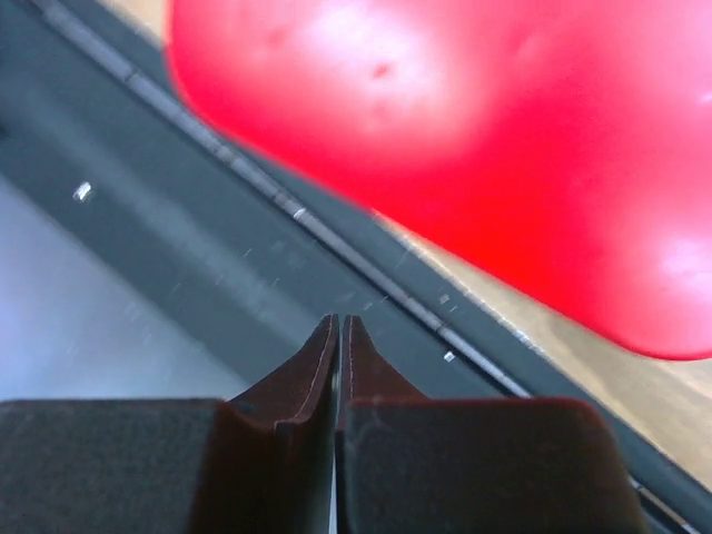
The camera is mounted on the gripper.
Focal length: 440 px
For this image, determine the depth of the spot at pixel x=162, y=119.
~22.9 cm
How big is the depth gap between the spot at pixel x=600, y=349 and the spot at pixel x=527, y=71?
~3.4 cm
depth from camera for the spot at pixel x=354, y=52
~17.3 cm
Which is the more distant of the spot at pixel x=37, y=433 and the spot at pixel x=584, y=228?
the spot at pixel x=584, y=228
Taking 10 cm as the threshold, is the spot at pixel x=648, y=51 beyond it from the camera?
yes
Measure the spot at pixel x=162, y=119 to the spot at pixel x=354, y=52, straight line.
~11.7 cm
